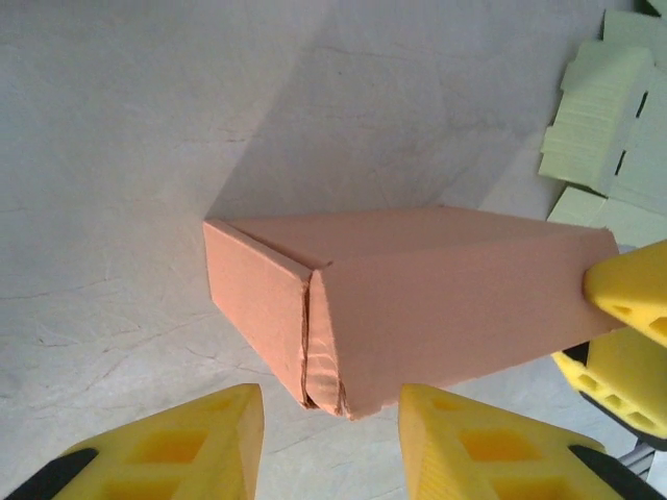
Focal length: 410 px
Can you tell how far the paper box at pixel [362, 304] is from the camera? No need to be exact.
about 0.11 m

